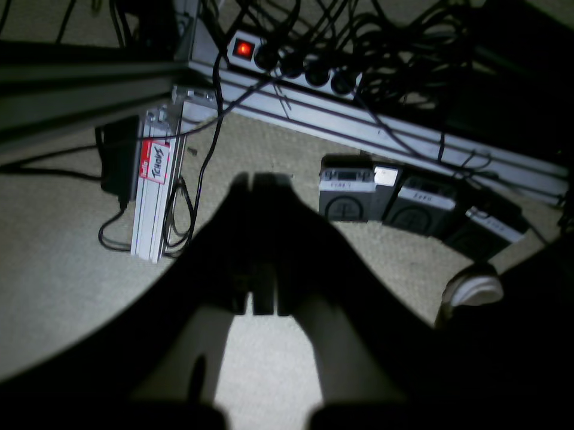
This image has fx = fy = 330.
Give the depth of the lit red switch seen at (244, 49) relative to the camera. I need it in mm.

About 436 mm.

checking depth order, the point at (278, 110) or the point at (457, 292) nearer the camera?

The point at (278, 110), by the look of it.

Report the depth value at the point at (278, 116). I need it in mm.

Its depth is about 477 mm.

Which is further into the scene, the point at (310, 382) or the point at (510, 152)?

The point at (310, 382) is farther.

